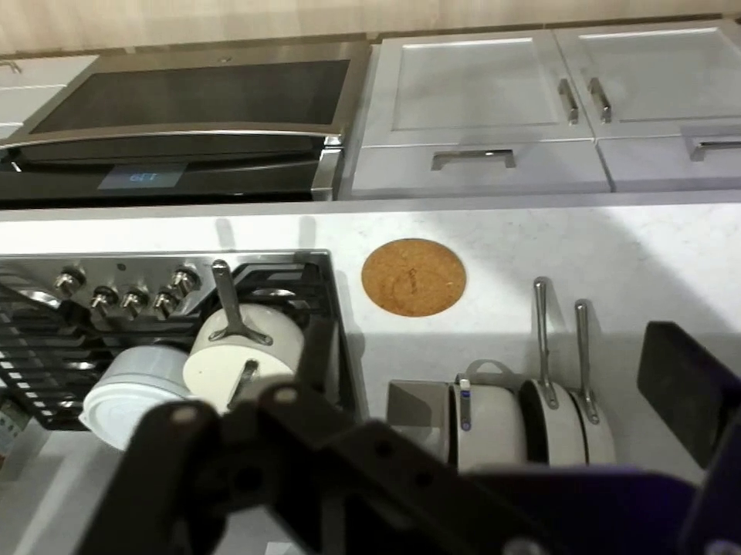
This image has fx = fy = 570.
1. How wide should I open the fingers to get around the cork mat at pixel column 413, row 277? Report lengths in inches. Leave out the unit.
7
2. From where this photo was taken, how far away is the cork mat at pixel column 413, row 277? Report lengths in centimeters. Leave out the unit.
98
